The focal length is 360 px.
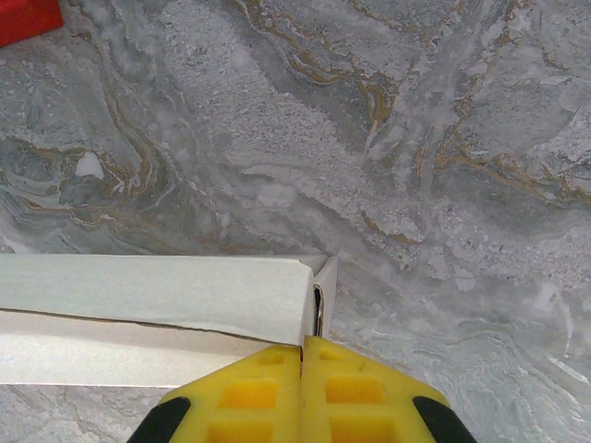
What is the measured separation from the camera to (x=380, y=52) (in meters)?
0.222

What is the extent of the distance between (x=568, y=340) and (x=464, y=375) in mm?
62

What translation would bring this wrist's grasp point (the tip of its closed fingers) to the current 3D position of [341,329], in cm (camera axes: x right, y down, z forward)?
(2.7, 3.1, 13.2)

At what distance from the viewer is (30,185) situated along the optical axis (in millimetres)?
255

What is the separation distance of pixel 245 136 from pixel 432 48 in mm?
127

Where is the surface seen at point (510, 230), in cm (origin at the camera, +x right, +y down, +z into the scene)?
(12.6, 0.5, 21.1)

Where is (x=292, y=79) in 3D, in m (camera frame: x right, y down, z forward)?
(-0.003, -0.091, 0.229)

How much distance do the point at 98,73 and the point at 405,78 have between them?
20.7 cm

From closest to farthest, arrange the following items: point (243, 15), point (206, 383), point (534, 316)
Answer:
1. point (206, 383)
2. point (534, 316)
3. point (243, 15)

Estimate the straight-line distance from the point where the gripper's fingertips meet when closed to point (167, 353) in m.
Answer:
0.035

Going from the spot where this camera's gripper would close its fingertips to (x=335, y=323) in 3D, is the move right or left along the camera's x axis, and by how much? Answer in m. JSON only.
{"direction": "right", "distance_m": 0.023}

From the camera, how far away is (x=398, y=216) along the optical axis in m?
0.220

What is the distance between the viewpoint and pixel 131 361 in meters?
0.096

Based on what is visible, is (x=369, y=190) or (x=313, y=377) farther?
(x=369, y=190)

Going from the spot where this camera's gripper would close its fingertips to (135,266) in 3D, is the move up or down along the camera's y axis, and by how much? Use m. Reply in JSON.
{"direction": "up", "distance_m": 0.022}

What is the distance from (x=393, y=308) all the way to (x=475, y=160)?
102mm

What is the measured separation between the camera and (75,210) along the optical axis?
0.820ft

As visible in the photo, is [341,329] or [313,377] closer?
[313,377]

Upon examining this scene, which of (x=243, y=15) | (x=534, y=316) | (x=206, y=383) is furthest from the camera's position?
(x=243, y=15)

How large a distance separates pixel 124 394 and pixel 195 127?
0.617ft

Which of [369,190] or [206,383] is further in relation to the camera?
[369,190]

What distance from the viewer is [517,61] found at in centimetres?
21.1

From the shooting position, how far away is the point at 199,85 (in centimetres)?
23.8

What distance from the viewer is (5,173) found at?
0.257 meters

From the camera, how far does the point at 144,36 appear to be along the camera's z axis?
24.3cm

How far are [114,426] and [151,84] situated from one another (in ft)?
0.774

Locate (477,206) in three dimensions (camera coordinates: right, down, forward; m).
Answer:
(0.108, -0.009, 0.214)
